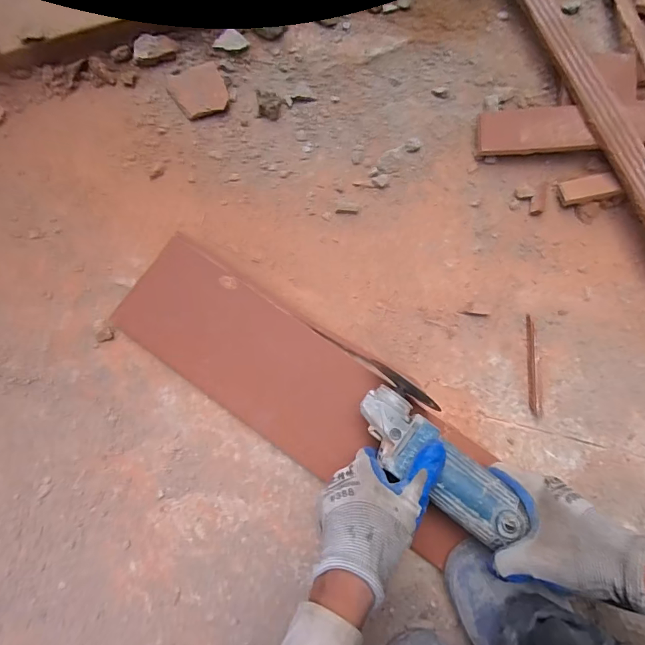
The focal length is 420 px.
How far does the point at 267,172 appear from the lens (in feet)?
1.83

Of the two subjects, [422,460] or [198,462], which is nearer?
[422,460]

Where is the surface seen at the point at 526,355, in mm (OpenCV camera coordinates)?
(242, 39, 497)

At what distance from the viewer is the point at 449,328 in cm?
51.1

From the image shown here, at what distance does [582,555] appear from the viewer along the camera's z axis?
1.111 feet

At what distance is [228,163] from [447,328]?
36.0cm

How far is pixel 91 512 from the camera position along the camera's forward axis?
50.1cm

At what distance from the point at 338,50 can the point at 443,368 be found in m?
0.45

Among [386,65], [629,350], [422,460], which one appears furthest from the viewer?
[386,65]

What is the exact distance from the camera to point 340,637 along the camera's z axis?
1.004 feet

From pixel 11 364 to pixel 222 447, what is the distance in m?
0.30

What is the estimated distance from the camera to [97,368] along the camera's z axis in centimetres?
53.9

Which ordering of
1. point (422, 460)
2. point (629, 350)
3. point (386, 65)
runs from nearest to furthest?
point (422, 460) < point (629, 350) < point (386, 65)

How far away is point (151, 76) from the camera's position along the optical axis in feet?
1.97

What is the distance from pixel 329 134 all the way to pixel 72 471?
21.30 inches

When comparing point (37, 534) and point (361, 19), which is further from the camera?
point (361, 19)

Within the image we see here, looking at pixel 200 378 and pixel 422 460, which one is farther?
pixel 200 378

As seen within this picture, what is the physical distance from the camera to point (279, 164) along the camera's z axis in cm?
55.9

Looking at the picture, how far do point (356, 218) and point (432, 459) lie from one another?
1.031 ft

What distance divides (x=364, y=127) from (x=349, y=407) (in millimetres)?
370

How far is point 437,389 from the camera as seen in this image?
19.92 inches

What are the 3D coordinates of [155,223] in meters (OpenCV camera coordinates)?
(-0.228, -0.136, 0.574)

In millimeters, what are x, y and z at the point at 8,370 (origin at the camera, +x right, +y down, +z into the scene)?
(-408, 63, 545)
